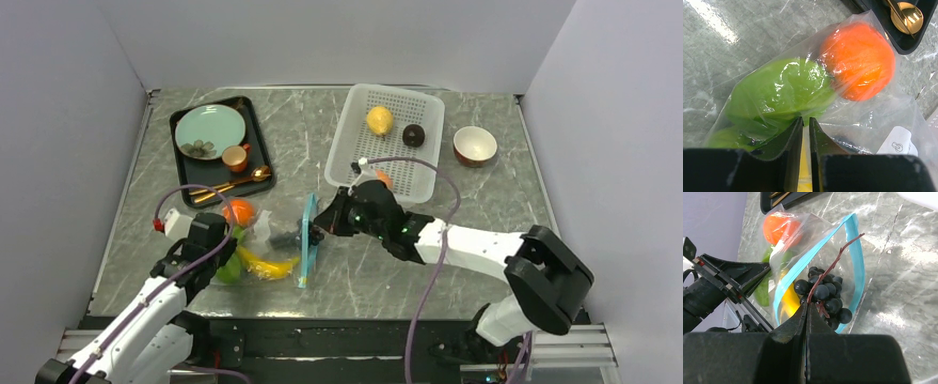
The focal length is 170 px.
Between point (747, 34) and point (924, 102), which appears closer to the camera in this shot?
point (747, 34)

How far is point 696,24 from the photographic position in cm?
13.5

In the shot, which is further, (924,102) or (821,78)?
(924,102)

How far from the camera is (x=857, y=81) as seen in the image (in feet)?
0.485

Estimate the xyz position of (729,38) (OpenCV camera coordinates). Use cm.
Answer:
(-6.9, -4.9, 14.8)

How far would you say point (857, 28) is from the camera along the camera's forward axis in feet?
0.471

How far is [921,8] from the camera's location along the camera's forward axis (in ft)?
0.856

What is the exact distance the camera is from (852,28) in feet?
0.473

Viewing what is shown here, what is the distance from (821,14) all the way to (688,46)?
129mm

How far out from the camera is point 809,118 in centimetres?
15.3

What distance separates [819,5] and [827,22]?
19mm

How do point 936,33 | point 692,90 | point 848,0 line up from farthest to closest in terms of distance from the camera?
point 936,33
point 848,0
point 692,90

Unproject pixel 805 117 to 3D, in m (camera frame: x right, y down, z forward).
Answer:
(-0.004, 0.019, 0.153)

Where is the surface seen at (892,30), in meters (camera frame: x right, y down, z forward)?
(0.118, -0.095, 0.249)

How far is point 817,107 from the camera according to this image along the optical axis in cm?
15.4

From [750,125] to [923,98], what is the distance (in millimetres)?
345

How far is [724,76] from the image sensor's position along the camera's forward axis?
152 mm

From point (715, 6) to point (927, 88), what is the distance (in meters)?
0.377

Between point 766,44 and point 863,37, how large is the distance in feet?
0.289

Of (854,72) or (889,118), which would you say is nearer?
(854,72)

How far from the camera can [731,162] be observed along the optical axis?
33 mm

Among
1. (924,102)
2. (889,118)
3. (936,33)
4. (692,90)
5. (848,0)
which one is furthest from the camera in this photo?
(924,102)

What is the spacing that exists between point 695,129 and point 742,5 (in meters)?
0.114
